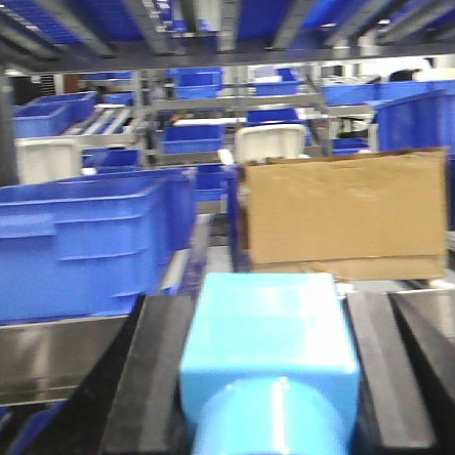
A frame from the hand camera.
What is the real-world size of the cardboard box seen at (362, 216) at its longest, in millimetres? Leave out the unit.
291
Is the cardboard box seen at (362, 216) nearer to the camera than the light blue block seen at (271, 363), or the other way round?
light blue block
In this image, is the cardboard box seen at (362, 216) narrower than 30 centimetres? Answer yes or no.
yes
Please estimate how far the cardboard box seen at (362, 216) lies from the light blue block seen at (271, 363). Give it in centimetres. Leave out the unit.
67.7
